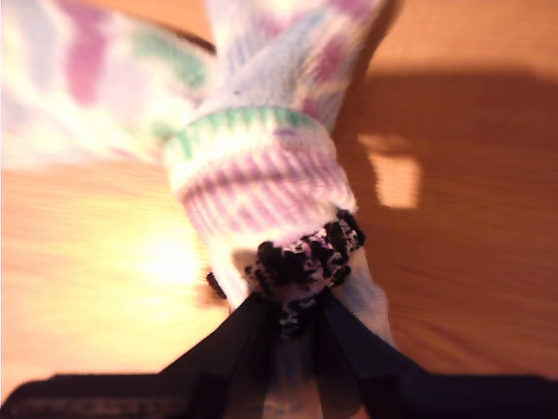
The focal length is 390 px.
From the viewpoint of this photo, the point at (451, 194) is 6.9 in away.
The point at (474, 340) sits 7.1 in from the camera.
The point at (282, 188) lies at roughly 4.3 in from the camera.
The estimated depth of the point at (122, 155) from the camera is 6.9 in.
